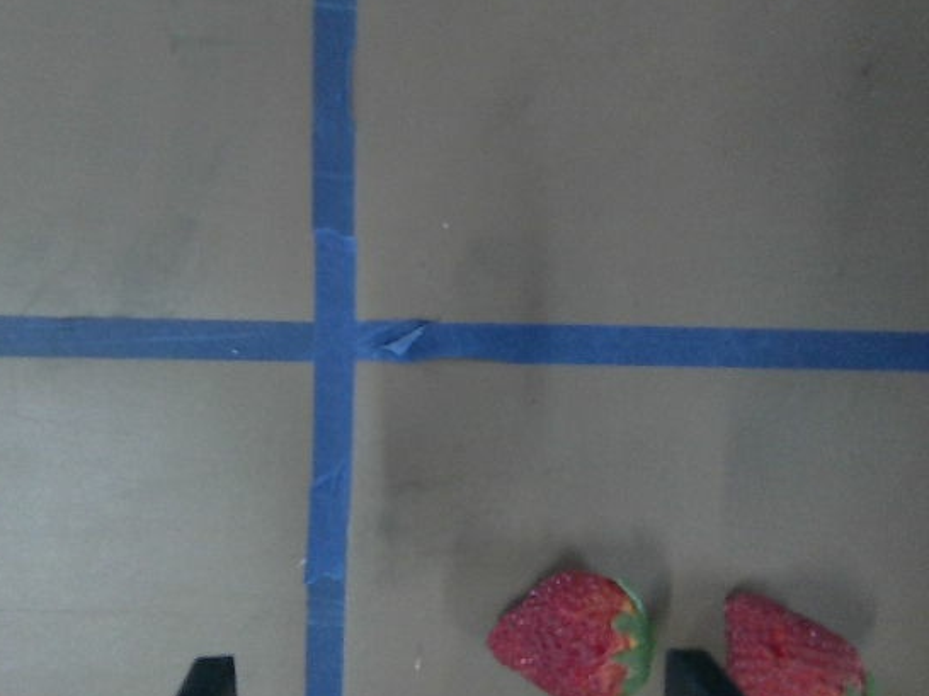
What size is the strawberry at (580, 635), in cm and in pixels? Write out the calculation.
True size ≈ 3.3 cm
Opposite edges: (524, 599), (645, 677)
Apparent size = √((645 - 524)² + (677 - 599)²) = 144 px
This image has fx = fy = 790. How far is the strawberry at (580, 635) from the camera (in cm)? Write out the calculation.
Depth = focal length × true size / apparent size = 790 × 3.3 / 144 = 18.1 cm
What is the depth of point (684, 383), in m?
0.20
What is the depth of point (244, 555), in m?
0.20
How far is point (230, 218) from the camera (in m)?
0.19
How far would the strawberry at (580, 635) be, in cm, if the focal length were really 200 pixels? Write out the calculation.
Depth = focal length × true size / apparent size = 200 × 3.3 / 144 = 4.6 cm
